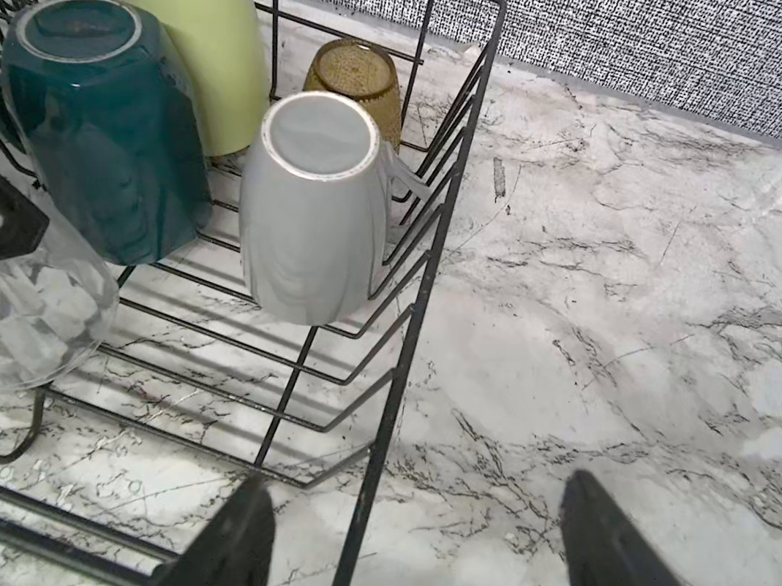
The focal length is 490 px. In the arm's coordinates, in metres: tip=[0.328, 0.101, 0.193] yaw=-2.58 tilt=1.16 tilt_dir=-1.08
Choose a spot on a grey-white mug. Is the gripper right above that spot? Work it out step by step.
Grey-white mug: pixel (321, 174)
Where the gripper would land: (372, 554)
Gap right in the picture ~ -0.029 m
Gap up in the picture ~ 0.125 m
Picture right, in the arm's axes = (cos(yaw), sin(yaw)) = (cos(-2.58), sin(-2.58)) = (-0.846, -0.533)
Picture up, in the arm's axes = (-sin(yaw), cos(yaw)) = (0.533, -0.846)
Move = gap right * picture right + gap up * picture up = -0.029 * (-0.846, -0.533) + 0.125 * (0.533, -0.846) = (0.091, -0.090) m
Target = tip + move = (0.328, 0.101) + (0.091, -0.090) = (0.419, 0.011) m
Length of the move = sqrt(0.091**2 + (-0.090)**2) = 0.128 m
Lined up (within 0.02 m)? 0.128 >= 0.02, so no
